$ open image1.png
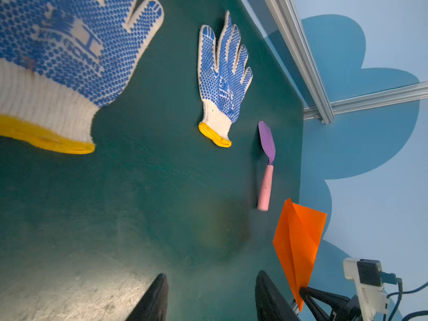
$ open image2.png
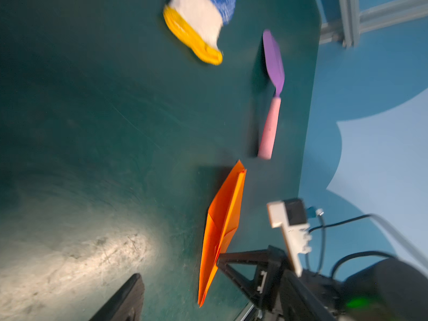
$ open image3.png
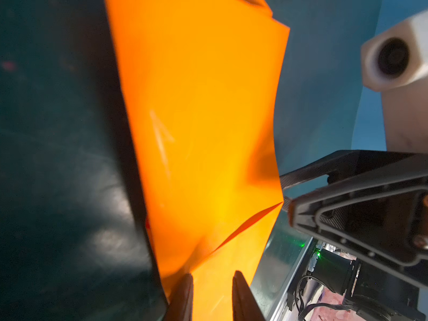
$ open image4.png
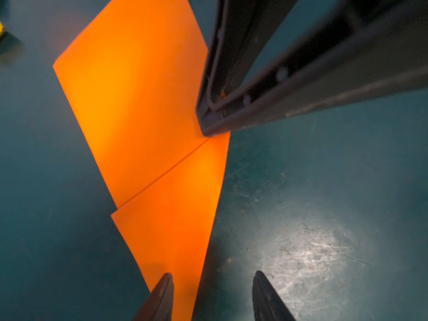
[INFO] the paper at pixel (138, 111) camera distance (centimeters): 15.0
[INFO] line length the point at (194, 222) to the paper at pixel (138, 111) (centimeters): 9.6
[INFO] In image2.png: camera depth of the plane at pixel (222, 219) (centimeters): 25.4
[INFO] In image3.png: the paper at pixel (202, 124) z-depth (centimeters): 7.3
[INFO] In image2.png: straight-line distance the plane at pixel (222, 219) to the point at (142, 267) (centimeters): 11.6
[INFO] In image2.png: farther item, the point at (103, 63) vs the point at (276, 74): point at (276, 74)
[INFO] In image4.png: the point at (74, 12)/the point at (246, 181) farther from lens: point at (74, 12)
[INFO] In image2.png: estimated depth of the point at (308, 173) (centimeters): 60.6
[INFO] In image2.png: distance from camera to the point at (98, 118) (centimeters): 13.9
